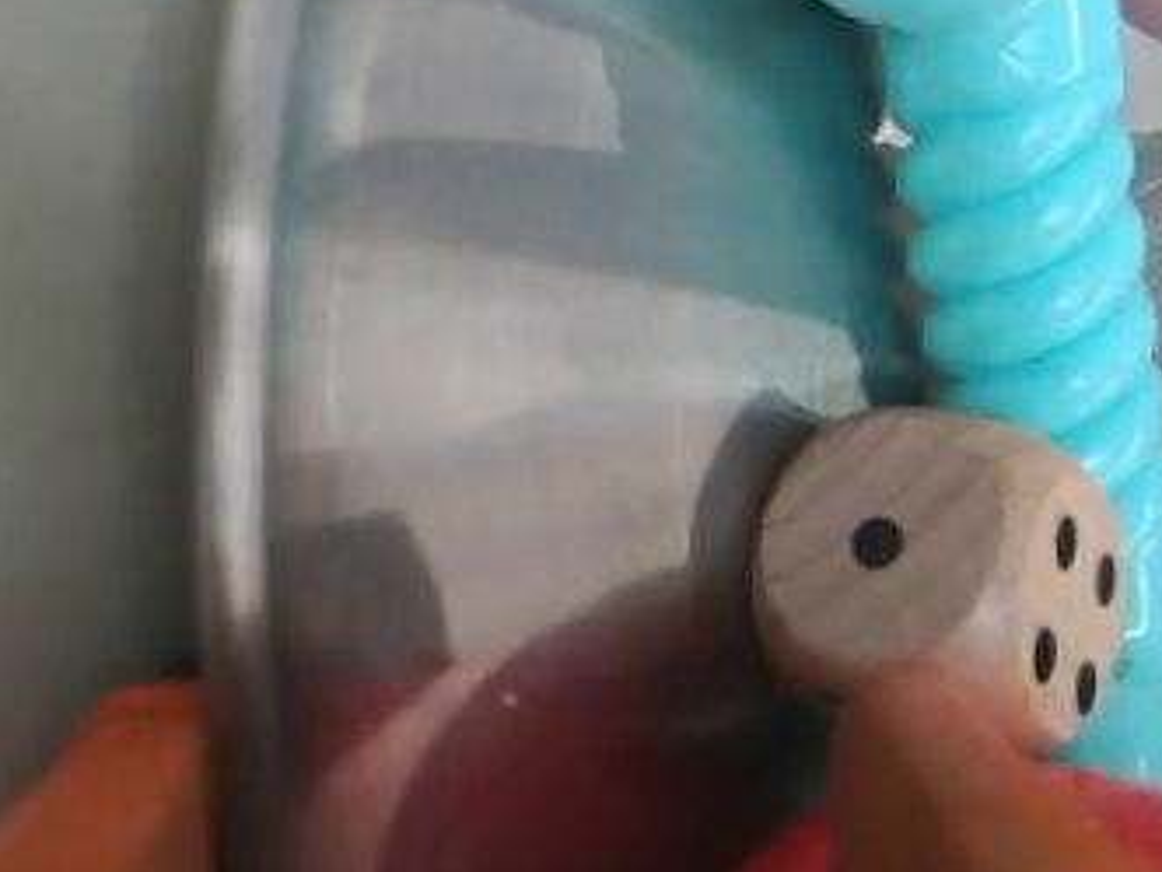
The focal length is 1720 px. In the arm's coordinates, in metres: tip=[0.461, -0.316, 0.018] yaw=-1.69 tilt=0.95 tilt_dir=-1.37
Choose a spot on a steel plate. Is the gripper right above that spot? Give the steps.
Steel plate: at (257, 260)
Spot straight below the gripper: (355, 727)
Gap right in the image ≈ -0.008 m
Gap up in the image ≈ 0.036 m
Image right, in the arm's axes = (cos(yaw), sin(yaw)) = (cos(-1.69), sin(-1.69)) = (-0.119, -0.993)
Image up, in the arm's axes = (-sin(yaw), cos(yaw)) = (0.993, -0.119)
Move = gap right × image right + gap up × image up = -0.008 × (-0.119, -0.993) + 0.036 × (0.993, -0.119) = (0.037, 0.004) m
New position = tip + move = (0.461, -0.316) + (0.037, 0.004) = (0.498, -0.312) m
Distance to move = √(0.037² + 0.004²) = 0.037 m
Lined up (within 0.02 m)? 0.037 ≥ 0.02, so no
